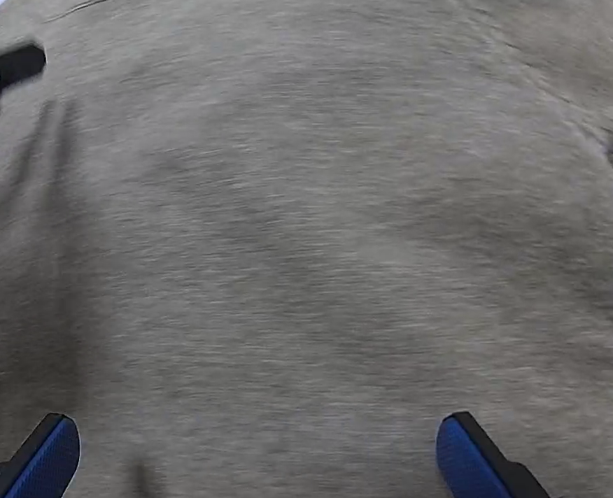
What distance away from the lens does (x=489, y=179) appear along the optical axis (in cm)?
13.9

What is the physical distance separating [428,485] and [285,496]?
46 millimetres

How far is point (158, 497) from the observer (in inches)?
5.02

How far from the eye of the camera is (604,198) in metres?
0.129

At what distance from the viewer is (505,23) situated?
0.503ft

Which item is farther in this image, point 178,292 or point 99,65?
point 99,65

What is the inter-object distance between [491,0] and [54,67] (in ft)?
0.753

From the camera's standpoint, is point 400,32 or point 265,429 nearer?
point 265,429

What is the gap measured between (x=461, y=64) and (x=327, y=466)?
154mm

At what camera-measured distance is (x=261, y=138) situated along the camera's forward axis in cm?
15.8

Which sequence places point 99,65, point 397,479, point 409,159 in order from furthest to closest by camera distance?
point 99,65
point 409,159
point 397,479

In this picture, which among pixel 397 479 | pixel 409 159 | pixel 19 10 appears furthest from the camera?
pixel 19 10

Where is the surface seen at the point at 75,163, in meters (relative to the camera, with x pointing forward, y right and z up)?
(0.176, -0.105, 0.042)

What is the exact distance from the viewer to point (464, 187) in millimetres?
140

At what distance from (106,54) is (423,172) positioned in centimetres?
16.9

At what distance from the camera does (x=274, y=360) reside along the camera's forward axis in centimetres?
13.6

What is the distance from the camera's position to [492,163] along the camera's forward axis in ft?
0.461

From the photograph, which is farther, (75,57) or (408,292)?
(75,57)

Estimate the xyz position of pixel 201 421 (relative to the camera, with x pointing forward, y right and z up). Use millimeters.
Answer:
(134, -35, -58)

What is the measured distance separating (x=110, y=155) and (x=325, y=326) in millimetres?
118

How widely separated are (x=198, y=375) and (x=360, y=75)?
0.126 metres

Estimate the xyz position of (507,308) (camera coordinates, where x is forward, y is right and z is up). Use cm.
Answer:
(12.7, 6.5, -1.7)

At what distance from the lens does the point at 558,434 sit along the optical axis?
0.110 metres
